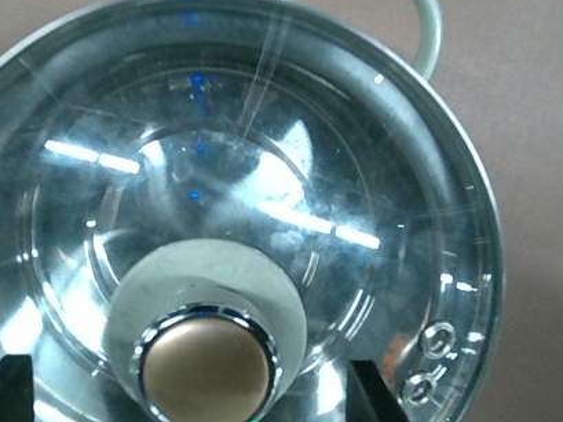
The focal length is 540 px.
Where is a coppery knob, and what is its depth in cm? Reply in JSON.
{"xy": [205, 370], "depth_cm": 15.2}
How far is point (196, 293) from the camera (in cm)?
15.9
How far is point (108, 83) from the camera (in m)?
0.22
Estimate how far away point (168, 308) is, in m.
0.15
